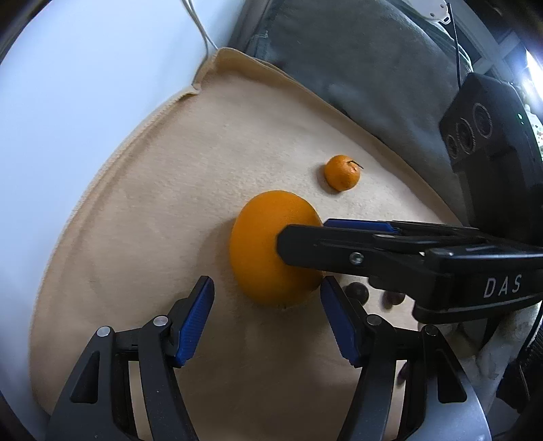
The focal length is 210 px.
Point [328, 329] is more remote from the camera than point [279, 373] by 25 millimetres.
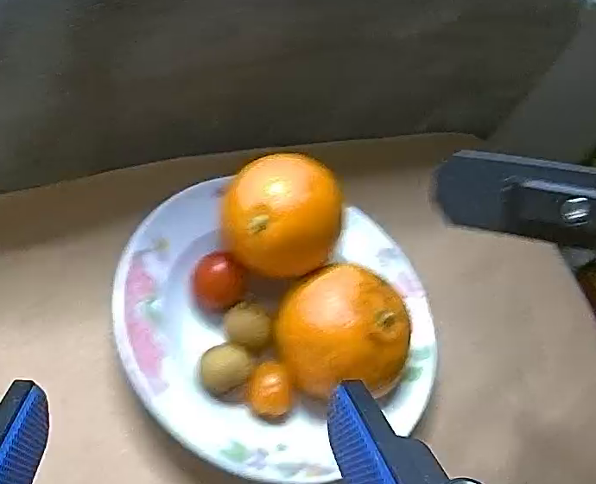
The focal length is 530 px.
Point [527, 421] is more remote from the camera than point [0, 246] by 75 millimetres.
